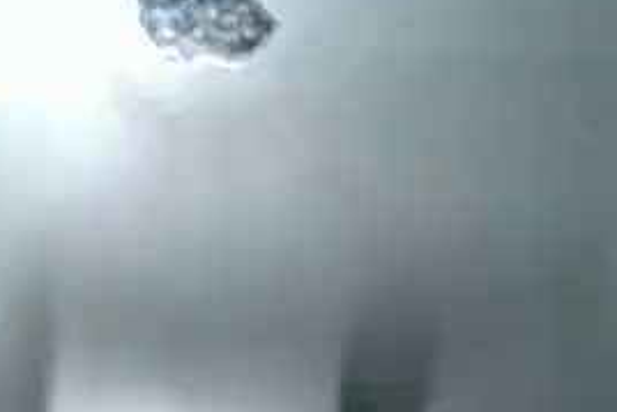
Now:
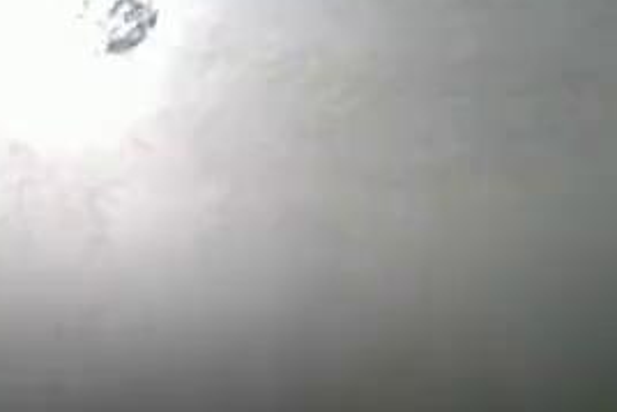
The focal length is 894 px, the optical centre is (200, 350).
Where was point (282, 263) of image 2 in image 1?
[351, 130]
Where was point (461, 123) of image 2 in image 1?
[489, 29]
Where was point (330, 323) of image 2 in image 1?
[385, 176]
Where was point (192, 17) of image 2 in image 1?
out of view
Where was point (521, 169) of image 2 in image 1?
[531, 65]
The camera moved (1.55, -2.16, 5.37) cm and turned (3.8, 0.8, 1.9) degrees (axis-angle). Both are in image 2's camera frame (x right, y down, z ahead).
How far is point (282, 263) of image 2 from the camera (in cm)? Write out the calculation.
In image 1: (351, 130)
Lens distortion: small
Corrected for the turn = (351, 130) rotated by (-3.8, -0.8, -1.9) degrees = (330, 188)
Shift in y = 188 − 263 = -75 px
Pixels from centre = 188 − 350 = -162 px
Depth = (focal length × move down − pixels from centre × move ahead) / shift = (894 × (-2.16) − (-162) × 5.37) / (-75) = (-1931.04 − (-869.94)) / (-75) = -1061.1 / (-75) = 14.1 cm
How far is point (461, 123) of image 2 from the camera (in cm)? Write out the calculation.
In image 1: (489, 29)
Lens distortion: small
Corrected for the turn = (489, 29) rotated by (-3.8, -0.8, -1.9) degrees = (460, 87)
Shift in y = 87 − 123 = -36 px
Pixels from centre = 87 − 350 = -263 px
Depth = (focal length × move down − pixels from centre × move ahead) / shift = (894 × (-2.16) − (-263) × 5.37) / (-36) = (-1931.04 − (-1412.31)) / (-36) = -518.73 / (-36) = 14.4 cm
